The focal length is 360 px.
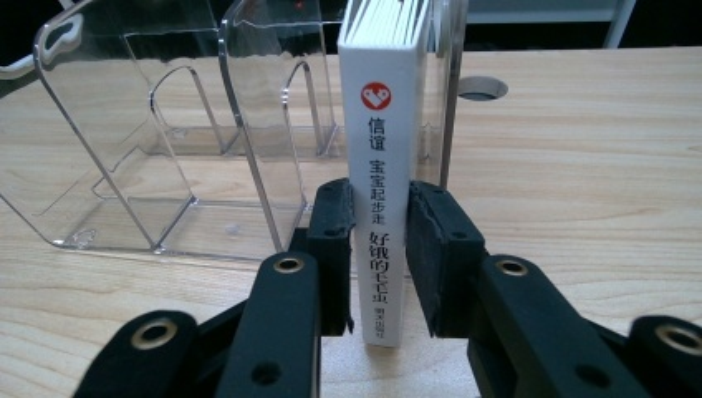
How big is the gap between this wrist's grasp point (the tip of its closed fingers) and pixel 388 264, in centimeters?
1.5

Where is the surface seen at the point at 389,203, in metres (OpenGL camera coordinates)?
(0.010, -0.001, -0.096)

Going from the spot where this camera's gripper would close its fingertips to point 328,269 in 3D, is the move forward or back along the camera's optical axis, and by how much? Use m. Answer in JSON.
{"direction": "back", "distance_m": 0.036}

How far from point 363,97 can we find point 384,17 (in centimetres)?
1.8

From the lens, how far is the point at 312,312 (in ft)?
0.195

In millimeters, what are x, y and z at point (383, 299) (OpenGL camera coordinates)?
(12, -37, -131)

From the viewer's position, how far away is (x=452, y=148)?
0.266m

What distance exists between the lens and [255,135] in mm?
151

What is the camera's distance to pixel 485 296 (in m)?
0.069

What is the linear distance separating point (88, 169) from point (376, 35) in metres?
0.275

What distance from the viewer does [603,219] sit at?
204 mm

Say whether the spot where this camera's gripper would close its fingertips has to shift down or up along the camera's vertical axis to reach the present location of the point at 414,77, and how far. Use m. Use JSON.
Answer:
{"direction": "up", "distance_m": 0.032}

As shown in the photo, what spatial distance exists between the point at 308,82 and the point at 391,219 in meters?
0.154

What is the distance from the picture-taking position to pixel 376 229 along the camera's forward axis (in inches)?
3.99

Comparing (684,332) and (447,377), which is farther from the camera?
(447,377)

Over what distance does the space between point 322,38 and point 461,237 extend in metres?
0.217

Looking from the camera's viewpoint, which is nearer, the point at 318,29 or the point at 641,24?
the point at 318,29

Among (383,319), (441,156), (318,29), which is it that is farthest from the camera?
(318,29)

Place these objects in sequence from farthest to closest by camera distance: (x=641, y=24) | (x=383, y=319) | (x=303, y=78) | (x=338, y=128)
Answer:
(x=641, y=24) → (x=338, y=128) → (x=303, y=78) → (x=383, y=319)

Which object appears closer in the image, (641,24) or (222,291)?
(222,291)

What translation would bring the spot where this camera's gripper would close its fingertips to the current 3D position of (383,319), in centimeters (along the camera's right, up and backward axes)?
(0.4, -4.1, -3.0)

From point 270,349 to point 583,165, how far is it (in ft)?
0.836

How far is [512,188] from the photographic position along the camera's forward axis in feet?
0.754

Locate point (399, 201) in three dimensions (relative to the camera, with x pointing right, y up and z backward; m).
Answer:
(0.013, -0.001, -0.095)

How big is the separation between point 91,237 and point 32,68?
10.5 centimetres

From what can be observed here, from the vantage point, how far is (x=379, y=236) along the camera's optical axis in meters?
0.103

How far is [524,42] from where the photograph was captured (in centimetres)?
166.4
